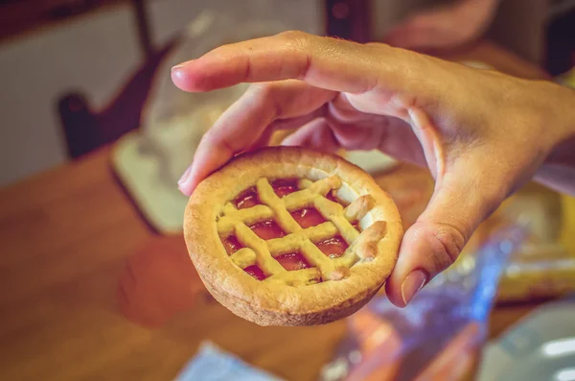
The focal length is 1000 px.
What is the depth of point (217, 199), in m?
0.367
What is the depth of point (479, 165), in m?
0.371
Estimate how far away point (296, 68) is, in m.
0.355
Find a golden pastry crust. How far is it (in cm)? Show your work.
Location: (280, 281)
Endpoints: (184, 229), (399, 245)
Apparent size = sqrt((399 - 184)^2 + (245 - 229)^2) = 216 px
Actual size: about 7.6 cm
Depth = focal length * actual size / apparent size = 1000 * 7.6 / 216 = 35.2 cm
